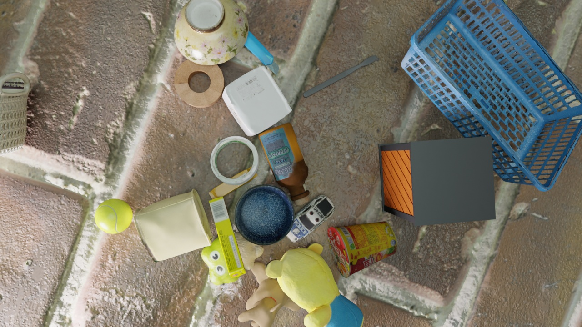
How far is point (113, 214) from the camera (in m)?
0.745
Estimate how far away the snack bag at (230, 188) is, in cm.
81.8
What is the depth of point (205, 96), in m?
0.791
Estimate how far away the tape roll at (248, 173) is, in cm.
80.6
